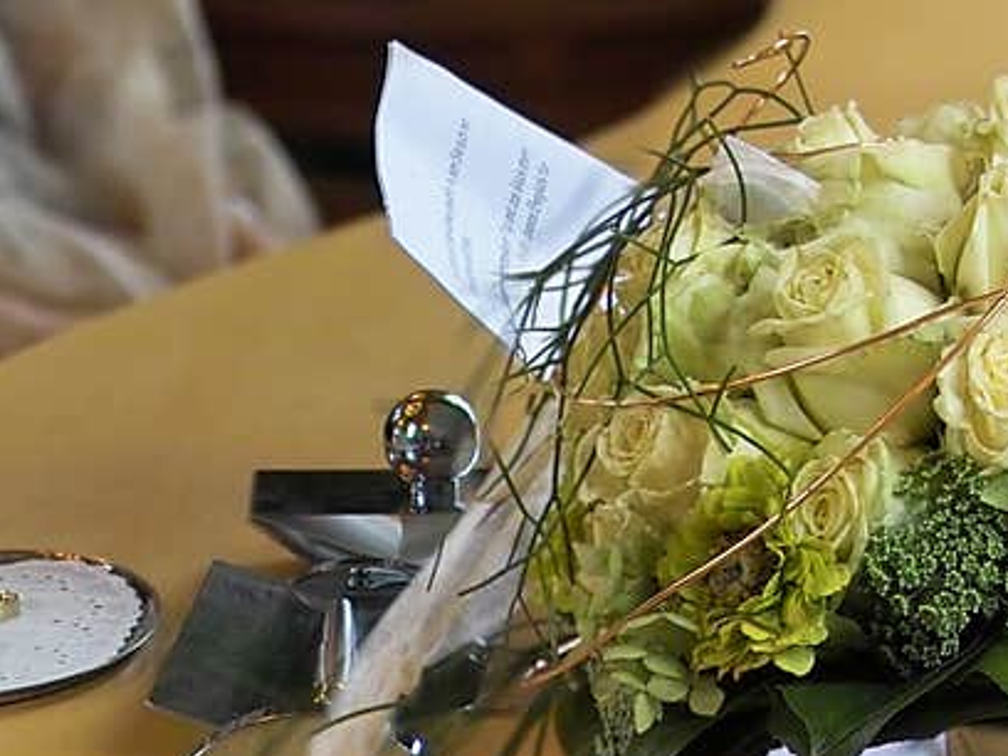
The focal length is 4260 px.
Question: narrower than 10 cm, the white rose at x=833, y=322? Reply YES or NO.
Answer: YES

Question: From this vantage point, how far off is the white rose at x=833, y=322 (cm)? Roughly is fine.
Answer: Looks like 102 cm.

